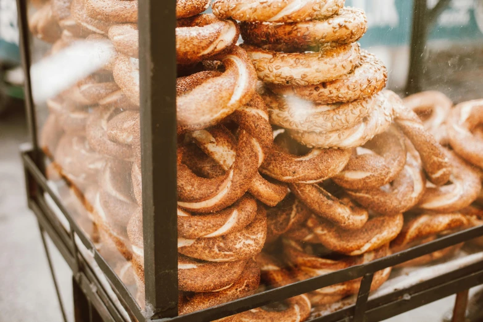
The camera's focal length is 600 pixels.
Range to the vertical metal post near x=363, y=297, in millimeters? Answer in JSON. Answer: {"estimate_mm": 662}
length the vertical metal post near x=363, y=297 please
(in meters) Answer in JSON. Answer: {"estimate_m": 0.055}
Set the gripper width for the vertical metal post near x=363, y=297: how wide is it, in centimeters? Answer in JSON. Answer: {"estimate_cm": 1.2}
